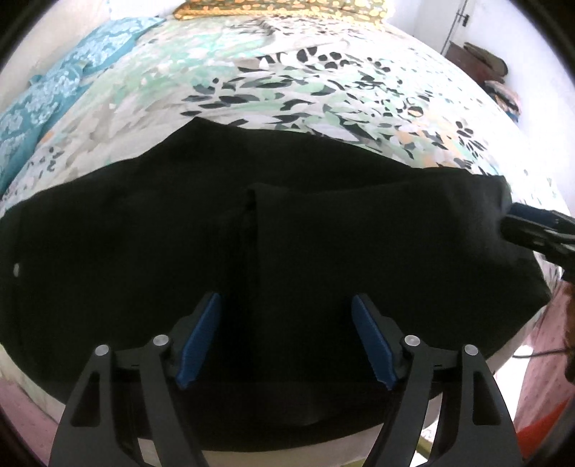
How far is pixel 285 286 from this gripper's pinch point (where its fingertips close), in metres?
0.019

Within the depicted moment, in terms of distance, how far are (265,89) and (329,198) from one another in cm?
22.7

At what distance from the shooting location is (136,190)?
147mm

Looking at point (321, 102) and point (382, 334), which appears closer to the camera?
point (382, 334)

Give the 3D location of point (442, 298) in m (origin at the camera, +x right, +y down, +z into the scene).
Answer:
(0.106, 0.041, 0.116)

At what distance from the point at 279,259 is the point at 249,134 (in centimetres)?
11.4

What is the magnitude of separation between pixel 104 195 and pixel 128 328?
4.50 inches

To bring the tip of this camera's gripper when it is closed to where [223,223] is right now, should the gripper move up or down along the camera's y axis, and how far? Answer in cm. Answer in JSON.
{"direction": "up", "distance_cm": 4.3}

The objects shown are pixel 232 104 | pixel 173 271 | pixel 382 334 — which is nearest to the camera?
pixel 382 334

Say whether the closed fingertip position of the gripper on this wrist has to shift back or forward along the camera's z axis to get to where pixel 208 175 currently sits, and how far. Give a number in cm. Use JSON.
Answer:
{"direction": "forward", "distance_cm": 2.4}

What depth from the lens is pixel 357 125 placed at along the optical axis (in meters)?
0.229

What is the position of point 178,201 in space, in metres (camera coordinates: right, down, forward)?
(-0.076, -0.025, 0.144)

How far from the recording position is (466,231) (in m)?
0.139

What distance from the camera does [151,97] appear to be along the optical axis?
0.822ft

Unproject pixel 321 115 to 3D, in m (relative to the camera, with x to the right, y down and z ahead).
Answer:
(0.045, -0.147, 0.235)

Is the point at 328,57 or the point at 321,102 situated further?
the point at 328,57

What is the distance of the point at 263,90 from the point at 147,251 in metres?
0.261

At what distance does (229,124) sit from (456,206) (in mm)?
243

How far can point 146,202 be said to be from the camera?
14.2cm

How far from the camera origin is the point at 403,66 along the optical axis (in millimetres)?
360

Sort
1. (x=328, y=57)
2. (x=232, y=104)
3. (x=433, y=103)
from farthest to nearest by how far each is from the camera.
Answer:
(x=328, y=57) > (x=433, y=103) > (x=232, y=104)

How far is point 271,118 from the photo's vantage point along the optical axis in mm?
224

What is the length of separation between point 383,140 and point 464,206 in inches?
4.56

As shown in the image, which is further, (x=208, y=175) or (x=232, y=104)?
(x=232, y=104)

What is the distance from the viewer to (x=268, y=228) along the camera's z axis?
12.7 cm

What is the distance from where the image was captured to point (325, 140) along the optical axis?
0.559ft

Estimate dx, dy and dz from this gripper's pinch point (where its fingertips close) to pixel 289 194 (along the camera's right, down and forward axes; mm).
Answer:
(3, -63, 12)
